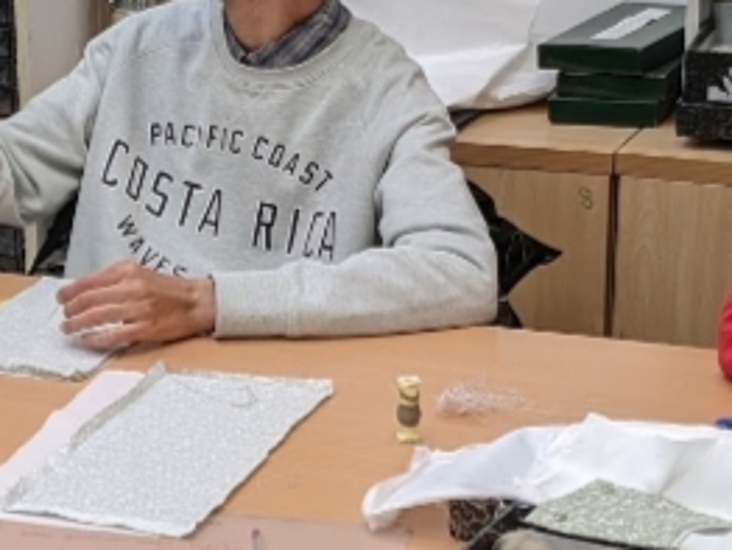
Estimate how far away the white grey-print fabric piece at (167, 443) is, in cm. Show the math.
Edges: (6, 507), (331, 384)
Physical size ≈ 30.6 cm
Apparent size = √((331 − 6)² + (507 − 384)²) = 347 px
Focal length ≈ 1870 px
Distance = focal length × physical size ÷ apparent size = 1870 × 30.6 ÷ 347 = 164.9 cm
